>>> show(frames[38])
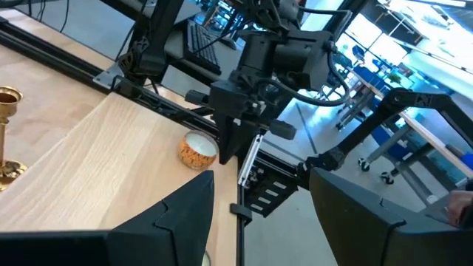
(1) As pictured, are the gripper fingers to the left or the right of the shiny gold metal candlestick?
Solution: right
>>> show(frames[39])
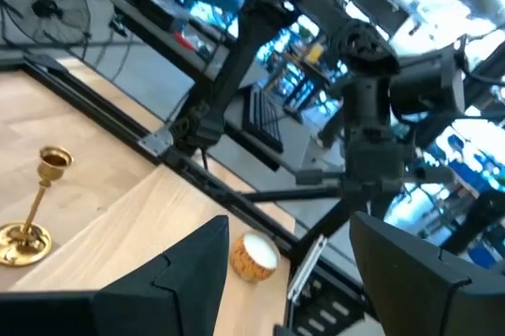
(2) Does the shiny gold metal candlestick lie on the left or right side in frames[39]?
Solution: left
